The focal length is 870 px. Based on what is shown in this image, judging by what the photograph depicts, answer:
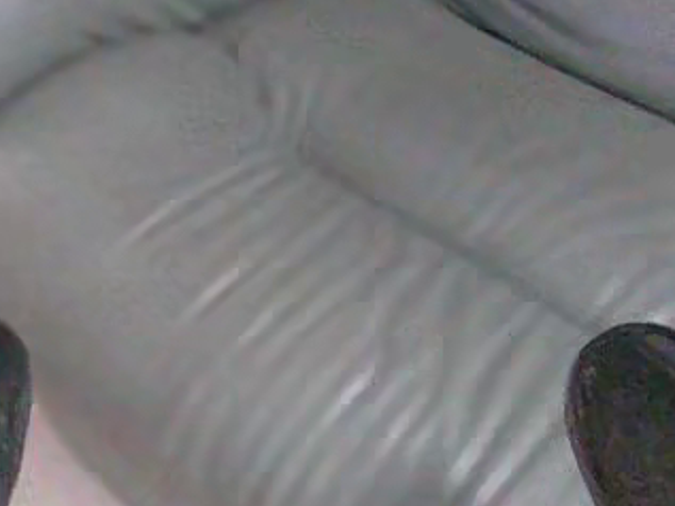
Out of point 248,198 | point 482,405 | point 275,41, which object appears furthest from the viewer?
point 275,41

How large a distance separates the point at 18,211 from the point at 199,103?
147 mm

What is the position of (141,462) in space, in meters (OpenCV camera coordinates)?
(-0.124, 0.134, 0.545)

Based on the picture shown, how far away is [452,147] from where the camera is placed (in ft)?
2.171

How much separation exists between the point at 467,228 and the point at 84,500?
19.74 inches

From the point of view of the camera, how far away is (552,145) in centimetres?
69.5

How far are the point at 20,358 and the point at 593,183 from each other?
2.015 ft

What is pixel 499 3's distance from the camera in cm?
82.7

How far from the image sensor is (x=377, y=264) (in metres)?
0.542

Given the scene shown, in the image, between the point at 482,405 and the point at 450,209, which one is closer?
the point at 482,405

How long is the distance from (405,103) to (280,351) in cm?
27.9

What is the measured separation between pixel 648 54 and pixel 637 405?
2.452 ft

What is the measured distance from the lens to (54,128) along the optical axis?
0.564 metres

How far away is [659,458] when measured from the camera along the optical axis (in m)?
0.086

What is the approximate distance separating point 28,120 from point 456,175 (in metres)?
0.299

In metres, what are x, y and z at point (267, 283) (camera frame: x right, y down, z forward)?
(-0.041, 0.019, 0.514)

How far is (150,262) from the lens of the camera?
51.8 cm

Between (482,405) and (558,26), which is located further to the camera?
(558,26)

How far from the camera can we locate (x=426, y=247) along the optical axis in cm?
57.6

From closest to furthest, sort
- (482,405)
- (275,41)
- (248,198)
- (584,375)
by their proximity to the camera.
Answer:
(584,375), (482,405), (248,198), (275,41)

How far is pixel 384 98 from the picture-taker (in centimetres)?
69.4

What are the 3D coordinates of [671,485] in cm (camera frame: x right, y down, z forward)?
(3.1, 2.2, 8.4)

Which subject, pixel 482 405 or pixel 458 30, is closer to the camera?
pixel 482 405
